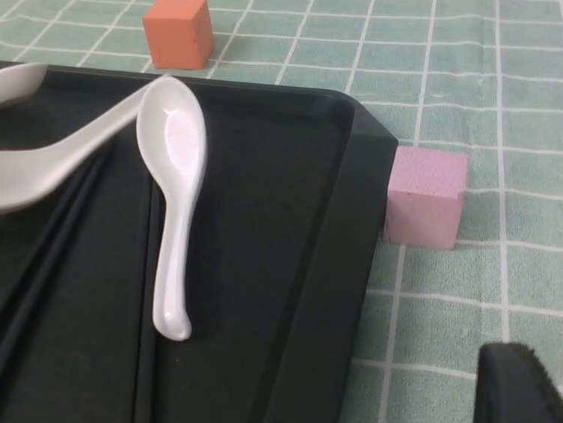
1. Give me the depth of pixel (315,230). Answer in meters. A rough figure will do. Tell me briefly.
From the lens, pixel (315,230) is about 0.34 m away.
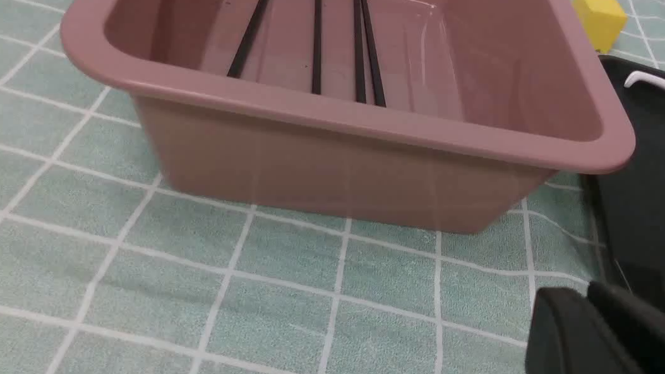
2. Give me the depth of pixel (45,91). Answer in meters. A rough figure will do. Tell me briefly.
From the lens, pixel (45,91) is about 0.31 m away.
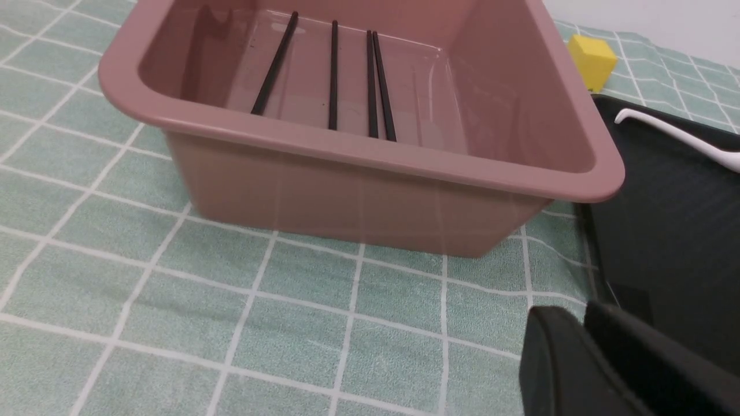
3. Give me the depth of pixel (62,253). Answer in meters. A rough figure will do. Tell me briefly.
From the lens, pixel (62,253) is about 0.24 m away.
